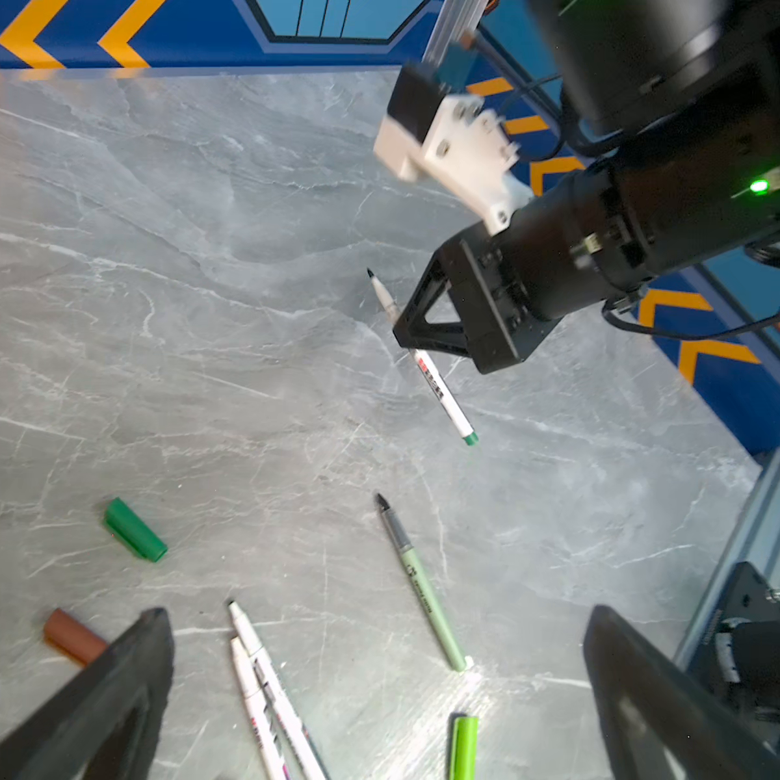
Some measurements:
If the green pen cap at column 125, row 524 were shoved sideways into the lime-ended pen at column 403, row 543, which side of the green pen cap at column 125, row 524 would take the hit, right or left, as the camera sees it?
right
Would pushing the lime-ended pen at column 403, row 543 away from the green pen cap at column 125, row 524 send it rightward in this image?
yes
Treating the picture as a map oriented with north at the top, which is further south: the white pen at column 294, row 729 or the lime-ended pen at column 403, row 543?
the white pen
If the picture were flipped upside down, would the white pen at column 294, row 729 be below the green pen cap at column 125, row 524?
no
